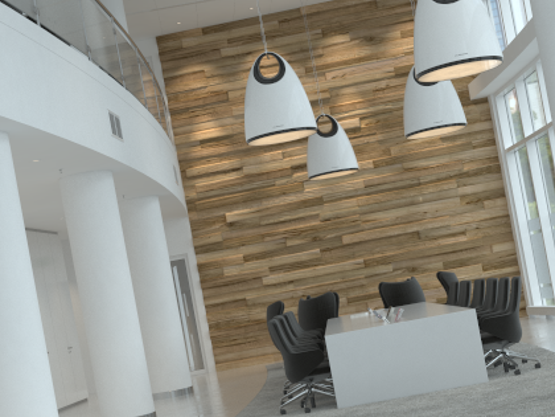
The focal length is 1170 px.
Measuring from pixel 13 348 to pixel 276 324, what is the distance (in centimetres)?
275

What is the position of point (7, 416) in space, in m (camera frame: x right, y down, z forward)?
(-2.36, 1.81, 10.13)

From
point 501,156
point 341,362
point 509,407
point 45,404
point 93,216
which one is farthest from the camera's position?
point 501,156

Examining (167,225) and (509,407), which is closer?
(509,407)

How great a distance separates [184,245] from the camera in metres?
23.1

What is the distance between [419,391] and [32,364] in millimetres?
3762

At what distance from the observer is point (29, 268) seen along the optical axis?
34.5 feet

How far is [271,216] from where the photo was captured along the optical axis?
75.4 ft

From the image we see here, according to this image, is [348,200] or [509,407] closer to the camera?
[509,407]

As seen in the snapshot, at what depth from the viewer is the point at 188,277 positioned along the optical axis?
911 inches

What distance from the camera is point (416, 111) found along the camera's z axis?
53.5ft

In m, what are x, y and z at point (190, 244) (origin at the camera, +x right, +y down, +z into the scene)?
(-1.71, 0.71, 23.10)

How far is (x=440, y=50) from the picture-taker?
1144 cm

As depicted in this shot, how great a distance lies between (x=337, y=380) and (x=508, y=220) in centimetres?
1184

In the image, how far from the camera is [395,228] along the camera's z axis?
22725mm

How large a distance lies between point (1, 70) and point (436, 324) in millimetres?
4739

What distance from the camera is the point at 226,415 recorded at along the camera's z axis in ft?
43.0

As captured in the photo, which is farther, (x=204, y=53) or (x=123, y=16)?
(x=204, y=53)

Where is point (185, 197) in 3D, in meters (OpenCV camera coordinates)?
(-1.81, -0.20, 23.15)

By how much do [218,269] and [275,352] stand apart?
1.98 meters

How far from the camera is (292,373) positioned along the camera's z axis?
38.4 feet

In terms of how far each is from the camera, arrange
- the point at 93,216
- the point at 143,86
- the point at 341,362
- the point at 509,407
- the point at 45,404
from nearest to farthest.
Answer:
1. the point at 509,407
2. the point at 45,404
3. the point at 341,362
4. the point at 93,216
5. the point at 143,86

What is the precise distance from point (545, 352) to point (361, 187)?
9669 millimetres
